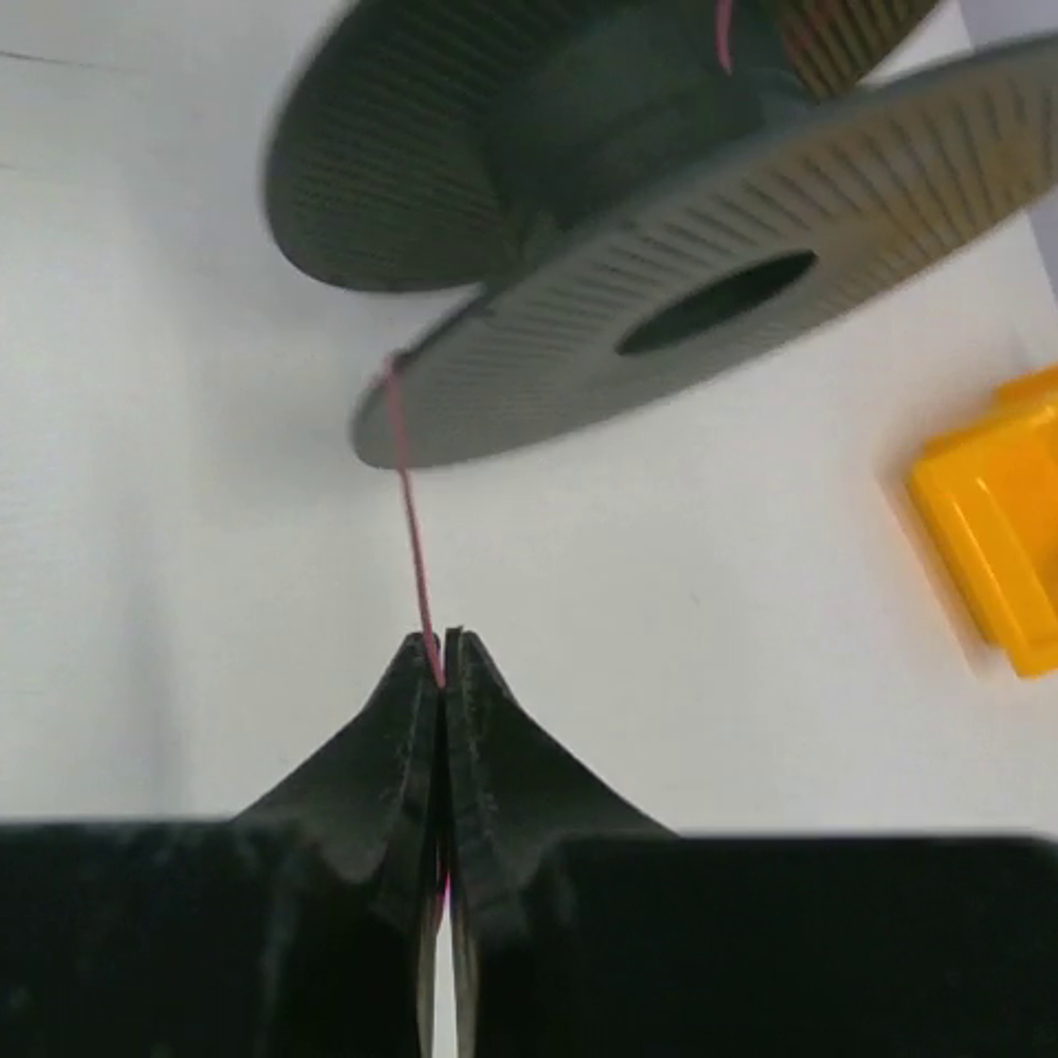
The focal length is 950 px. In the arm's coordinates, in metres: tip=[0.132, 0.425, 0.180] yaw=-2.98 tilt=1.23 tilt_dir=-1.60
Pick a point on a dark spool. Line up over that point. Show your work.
Dark spool: pixel (946, 166)
Spot straight below the gripper: (189, 739)
Offset right in the picture ~ 0.083 m
Offset up in the picture ~ 0.091 m
Picture right, in the arm's axes = (cos(yaw), sin(yaw)) = (cos(-2.98), sin(-2.98)) = (-0.987, -0.161)
Picture up, in the arm's axes = (-sin(yaw), cos(yaw)) = (0.161, -0.987)
Move = offset right * picture right + offset up * picture up = 0.083 * (-0.987, -0.161) + 0.091 * (0.161, -0.987) = (-0.067, -0.103) m
Goal = tip + move = (0.132, 0.425) + (-0.067, -0.103) = (0.065, 0.322) m
Distance to move = sqrt((-0.067)**2 + (-0.103)**2) = 0.123 m
Lined up before the move (within 0.02 m)? 0.123 >= 0.02, so no
